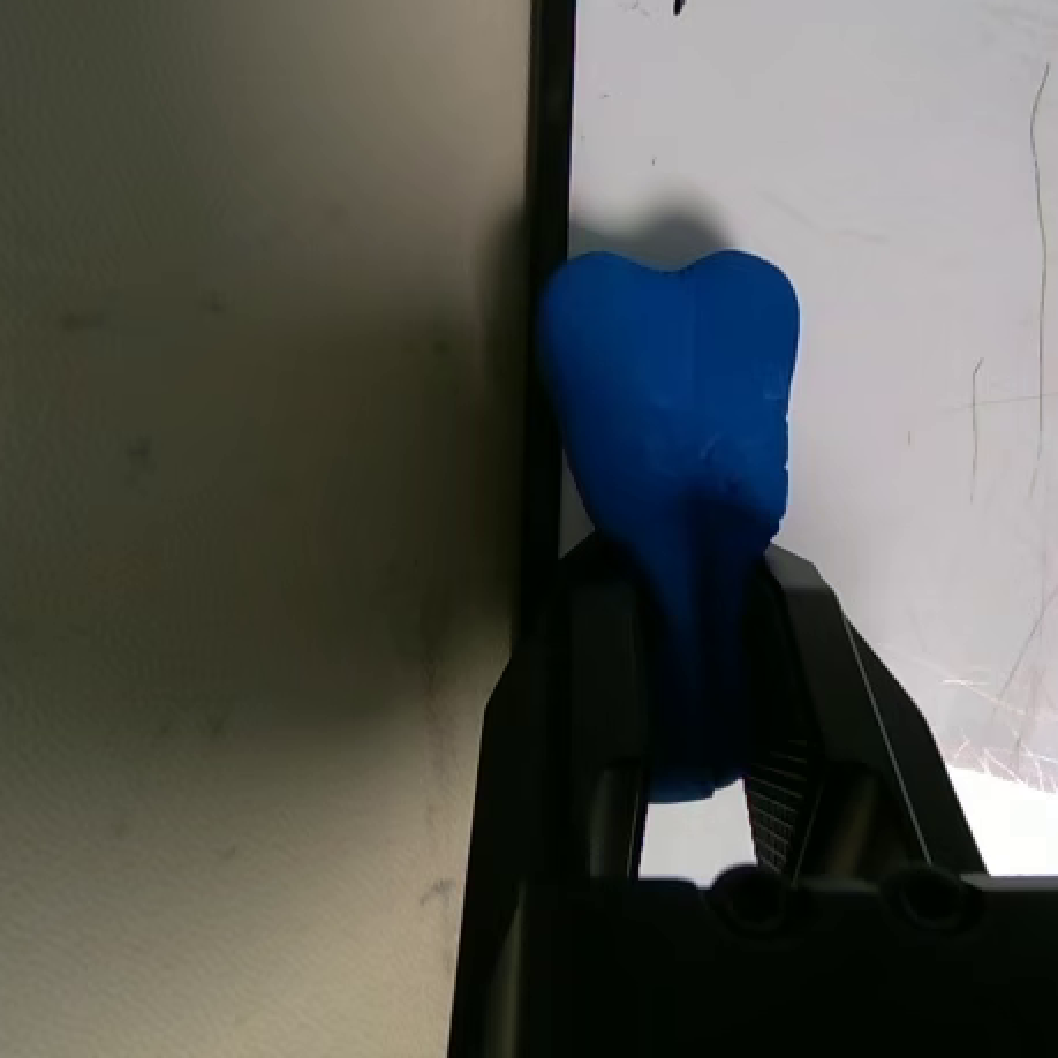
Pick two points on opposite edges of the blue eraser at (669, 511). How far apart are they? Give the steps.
Real size ≈ 6.9 cm
Endpoints: (669, 270), (669, 800)
Apparent size = 800 − 270 = 530 px
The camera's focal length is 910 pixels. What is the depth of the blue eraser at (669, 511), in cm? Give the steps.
Distance = focal length × real size / apparent size = 910 × 6.9 / 530 = 11.8 cm
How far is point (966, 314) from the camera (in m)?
0.145
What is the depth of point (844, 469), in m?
0.146
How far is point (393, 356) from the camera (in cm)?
13.0
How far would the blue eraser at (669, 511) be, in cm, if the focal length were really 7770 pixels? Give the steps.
Distance = focal length × real size / apparent size = 7770 × 6.9 / 530 = 101.2 cm
